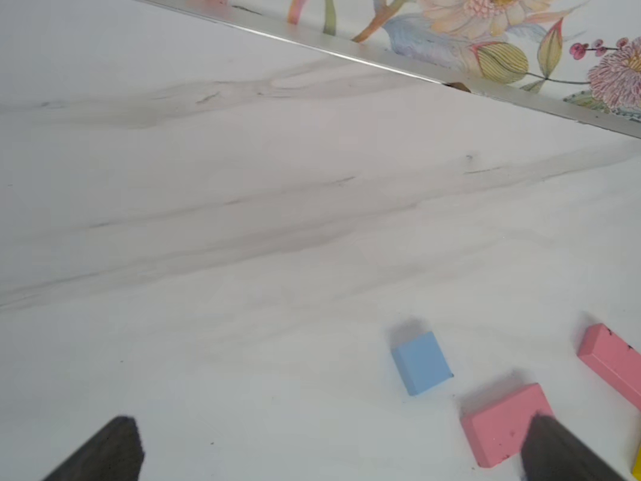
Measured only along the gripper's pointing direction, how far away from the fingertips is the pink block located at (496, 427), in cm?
11.2 cm
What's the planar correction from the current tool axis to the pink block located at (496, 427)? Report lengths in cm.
right: 10.5 cm, then down: 14.6 cm
